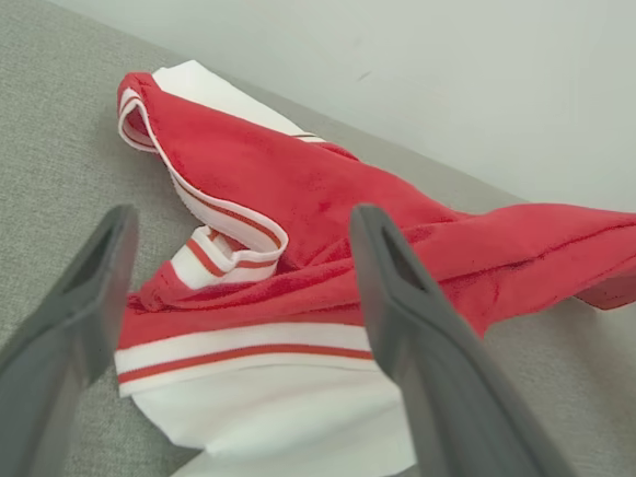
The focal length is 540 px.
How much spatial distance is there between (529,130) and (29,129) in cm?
64.9

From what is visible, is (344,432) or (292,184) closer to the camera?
(344,432)

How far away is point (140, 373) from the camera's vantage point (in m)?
0.19

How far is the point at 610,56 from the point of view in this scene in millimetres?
671

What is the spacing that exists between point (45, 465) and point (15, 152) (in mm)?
197

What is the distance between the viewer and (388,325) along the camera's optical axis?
0.274 ft

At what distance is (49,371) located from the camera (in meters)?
0.07

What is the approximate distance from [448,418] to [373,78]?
0.59 metres

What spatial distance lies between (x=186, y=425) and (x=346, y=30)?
1.598 feet

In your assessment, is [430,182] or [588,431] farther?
[430,182]

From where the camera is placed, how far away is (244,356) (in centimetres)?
21.4

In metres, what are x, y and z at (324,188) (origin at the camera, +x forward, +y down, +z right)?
(0.282, -0.026, 0.003)

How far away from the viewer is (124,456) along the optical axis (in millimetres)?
174

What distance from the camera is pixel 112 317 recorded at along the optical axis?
0.272 ft

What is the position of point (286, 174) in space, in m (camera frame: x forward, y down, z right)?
(0.273, -0.033, -0.016)

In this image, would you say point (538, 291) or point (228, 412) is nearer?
point (228, 412)

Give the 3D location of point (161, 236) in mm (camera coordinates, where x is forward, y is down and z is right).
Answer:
(238, -1, -71)

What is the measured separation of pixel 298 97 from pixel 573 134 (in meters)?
0.38

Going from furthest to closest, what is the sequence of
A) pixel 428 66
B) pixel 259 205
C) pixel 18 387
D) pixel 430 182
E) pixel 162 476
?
pixel 428 66, pixel 430 182, pixel 259 205, pixel 162 476, pixel 18 387

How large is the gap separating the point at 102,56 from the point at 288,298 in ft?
0.70

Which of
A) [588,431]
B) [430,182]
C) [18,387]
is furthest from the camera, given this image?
[430,182]

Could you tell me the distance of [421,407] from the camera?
0.248 ft

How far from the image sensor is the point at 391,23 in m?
0.58
